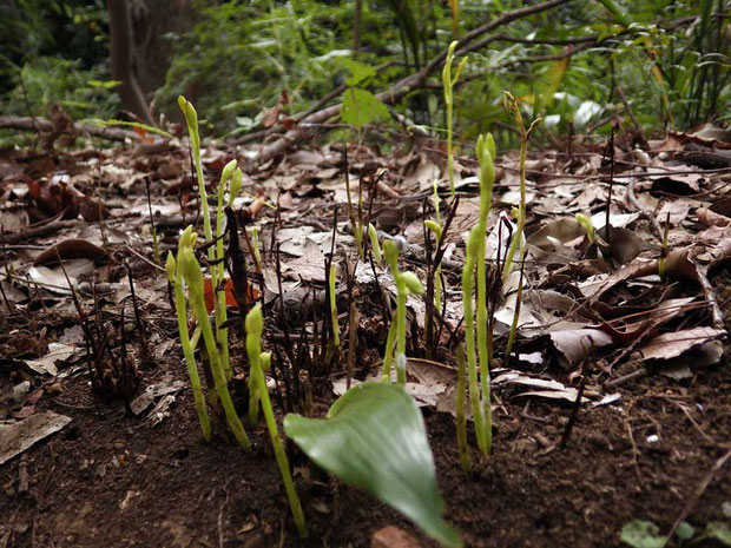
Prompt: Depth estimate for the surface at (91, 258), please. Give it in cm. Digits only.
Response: 76.6

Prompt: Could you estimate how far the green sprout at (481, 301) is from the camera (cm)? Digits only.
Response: 38.5

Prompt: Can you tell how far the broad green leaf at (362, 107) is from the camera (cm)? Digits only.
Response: 108.0

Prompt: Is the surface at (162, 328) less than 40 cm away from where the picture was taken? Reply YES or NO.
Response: NO

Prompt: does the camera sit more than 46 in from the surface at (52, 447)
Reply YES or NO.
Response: NO

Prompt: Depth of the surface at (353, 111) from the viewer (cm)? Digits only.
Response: 107.8

